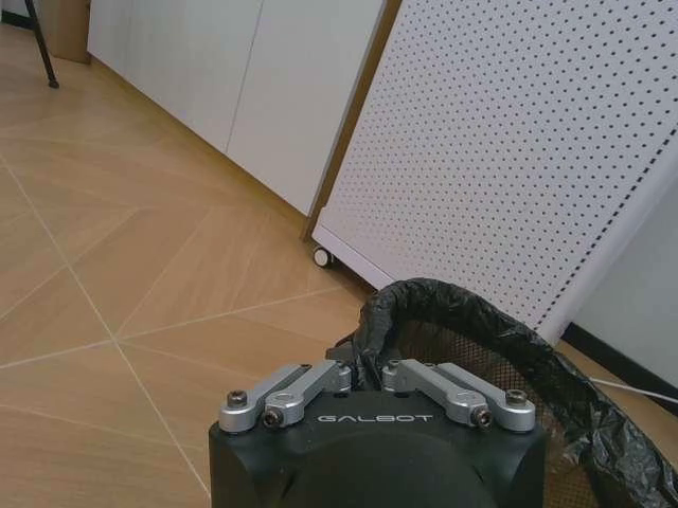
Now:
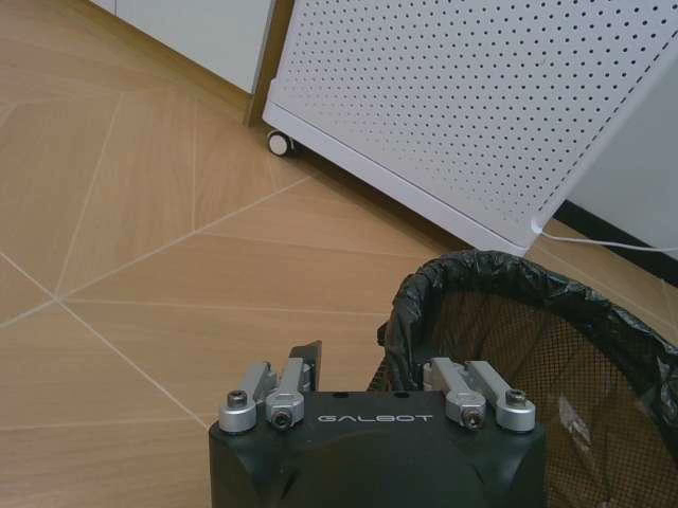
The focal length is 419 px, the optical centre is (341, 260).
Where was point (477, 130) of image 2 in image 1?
[475, 259]
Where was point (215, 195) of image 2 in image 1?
[257, 288]
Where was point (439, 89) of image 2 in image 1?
[445, 224]
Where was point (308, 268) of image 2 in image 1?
[315, 356]
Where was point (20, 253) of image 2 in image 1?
[103, 305]
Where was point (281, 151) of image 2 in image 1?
[322, 263]
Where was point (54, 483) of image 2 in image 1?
[65, 462]
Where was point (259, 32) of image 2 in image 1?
[318, 172]
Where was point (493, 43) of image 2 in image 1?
[486, 193]
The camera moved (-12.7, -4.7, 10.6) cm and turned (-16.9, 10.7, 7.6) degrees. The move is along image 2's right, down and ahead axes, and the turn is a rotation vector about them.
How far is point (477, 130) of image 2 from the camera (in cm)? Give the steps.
In image 1: (475, 259)
Lens distortion: small
Without the rotation = (475, 259) rotated by (16.9, -10.7, -7.6) degrees = (387, 121)
Parallax in x = 387 - 477 = -90 px
Pixels from centre = 387 - 341 = 46 px
Depth = (focal length · move right - pixels from centre · move ahead) / parallax = (419 · (-12.7) - 46 · 10.6) / (-90) = (-5321.3 - 487.6) / (-90) = -5808.9 / (-90) = 64.5 cm
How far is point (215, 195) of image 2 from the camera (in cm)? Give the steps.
In image 1: (257, 288)
Lens distortion: small
Without the rotation = (257, 288) rotated by (16.9, -10.7, -7.6) degrees = (165, 178)
Parallax in x = 165 - 215 = -50 px
Pixels from centre = 165 - 341 = -176 px
Depth = (focal length · move right - pixels from centre · move ahead) / parallax = (419 · (-12.7) - (-176) · 10.6) / (-50) = (-5321.3 - (-1865.6)) / (-50) = -3455.7 / (-50) = 69.1 cm
